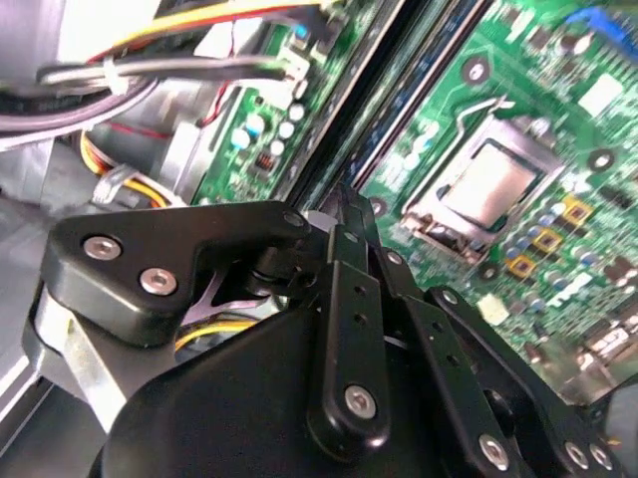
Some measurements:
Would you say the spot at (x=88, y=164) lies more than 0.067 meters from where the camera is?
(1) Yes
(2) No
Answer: 1
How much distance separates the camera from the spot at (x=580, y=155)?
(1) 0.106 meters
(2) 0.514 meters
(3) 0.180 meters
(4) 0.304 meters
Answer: 3
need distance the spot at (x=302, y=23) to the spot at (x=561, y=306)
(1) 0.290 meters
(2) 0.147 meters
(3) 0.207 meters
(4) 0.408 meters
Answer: 3
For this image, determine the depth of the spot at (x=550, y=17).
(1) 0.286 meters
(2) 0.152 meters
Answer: 2
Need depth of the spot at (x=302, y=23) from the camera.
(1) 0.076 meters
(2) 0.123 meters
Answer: 2
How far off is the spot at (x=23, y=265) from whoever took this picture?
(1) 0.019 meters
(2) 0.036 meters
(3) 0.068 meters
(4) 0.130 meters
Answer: 4
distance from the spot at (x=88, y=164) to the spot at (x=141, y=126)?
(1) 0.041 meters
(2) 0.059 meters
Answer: 1
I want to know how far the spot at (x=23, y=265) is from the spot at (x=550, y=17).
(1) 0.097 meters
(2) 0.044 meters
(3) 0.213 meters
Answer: 3
